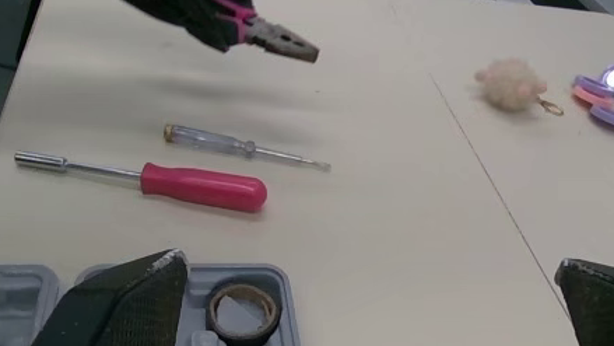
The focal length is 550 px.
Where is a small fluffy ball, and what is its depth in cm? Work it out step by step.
Pixel: (512, 86)
Edges: (485, 99), (534, 71)
Size in pixels = √((534 - 485)² + (99 - 71)²) = 56 px
Actual size ≈ 5.6 cm
Depth = focal length · actual size / size in pixels = 550 · 5.6 / 56 = 55.0 cm
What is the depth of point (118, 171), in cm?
37.5
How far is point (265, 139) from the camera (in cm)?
44.6
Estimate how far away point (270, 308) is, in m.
0.317
